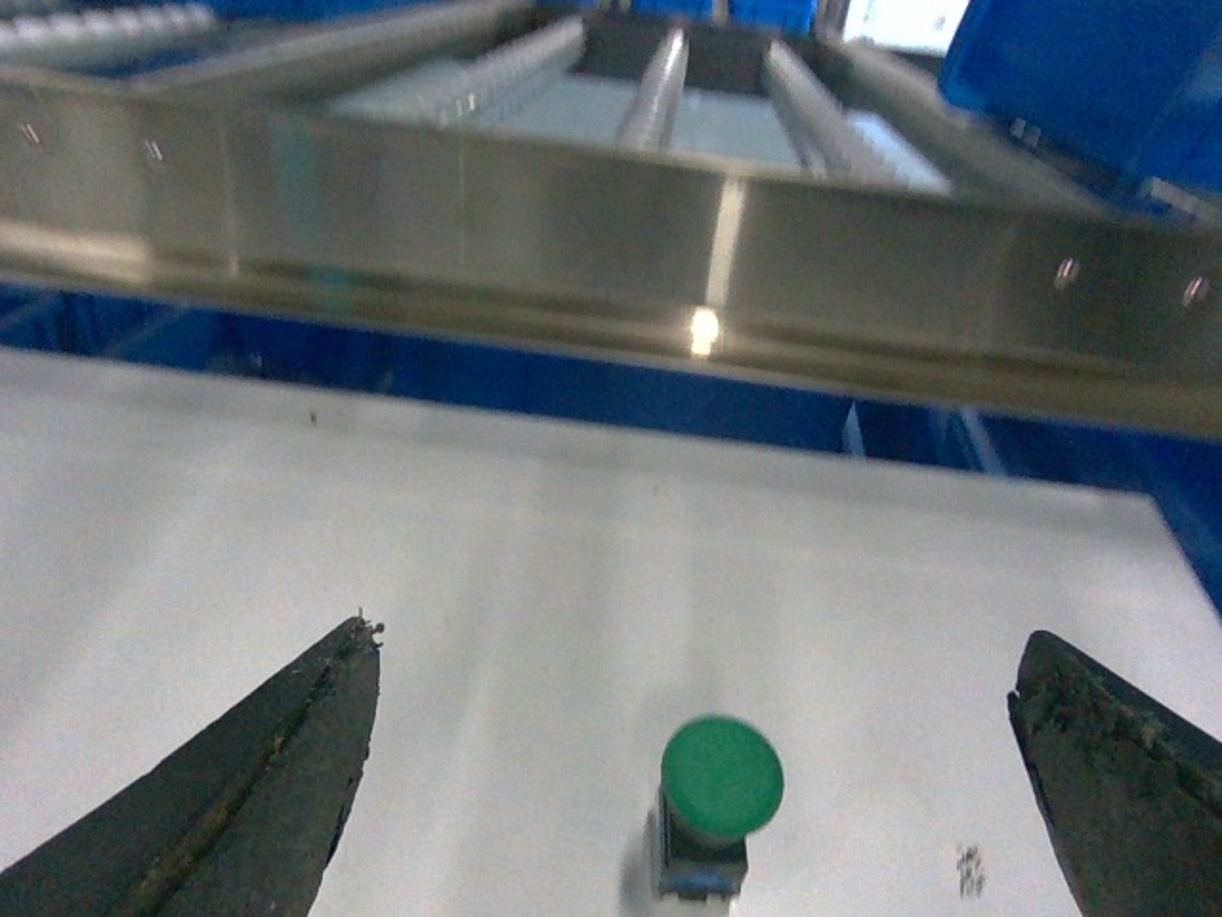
the green button width estimate	0.036 m
camera proximity the blue bin at <1148, 123> vs the green button	the green button
